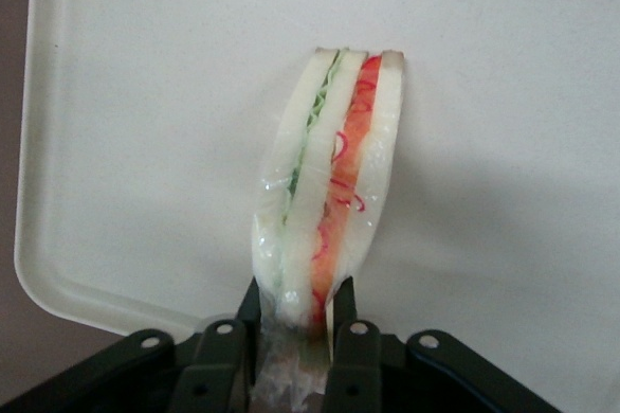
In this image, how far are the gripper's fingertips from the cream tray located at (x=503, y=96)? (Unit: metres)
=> Around 0.138 metres to the cream tray located at (x=503, y=96).
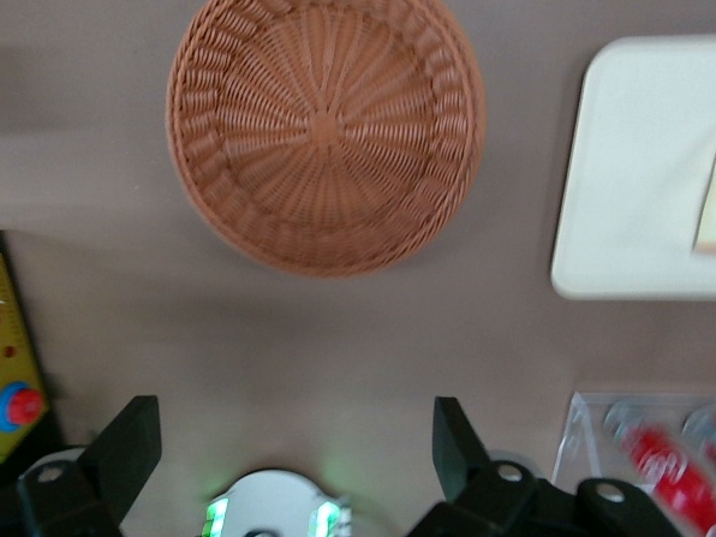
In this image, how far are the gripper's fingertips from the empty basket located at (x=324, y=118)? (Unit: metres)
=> Around 0.355 metres to the empty basket located at (x=324, y=118).
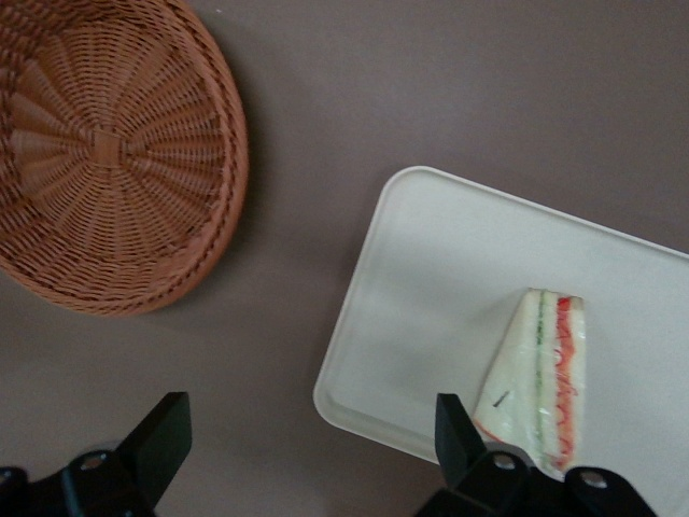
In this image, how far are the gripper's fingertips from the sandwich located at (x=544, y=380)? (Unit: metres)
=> Around 0.273 metres to the sandwich located at (x=544, y=380).
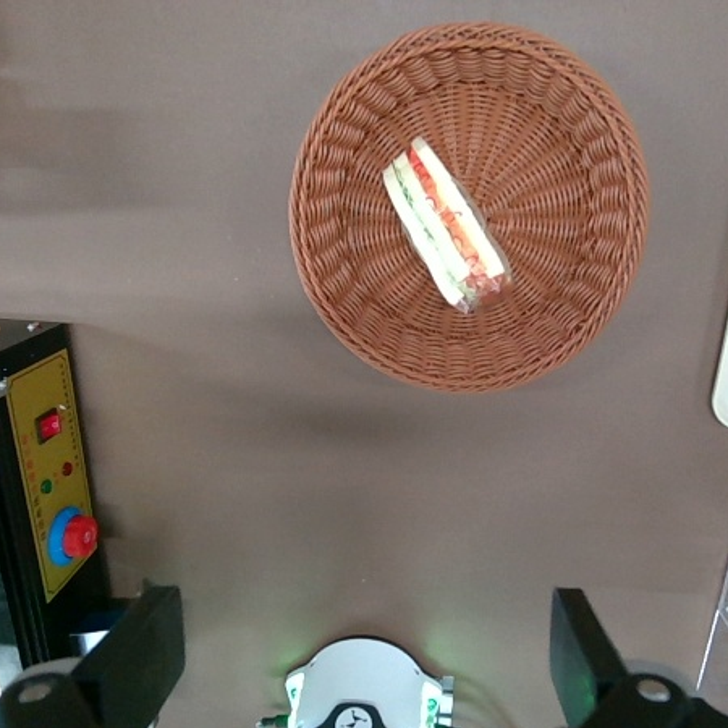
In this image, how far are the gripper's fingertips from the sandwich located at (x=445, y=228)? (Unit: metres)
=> Around 0.362 metres to the sandwich located at (x=445, y=228).
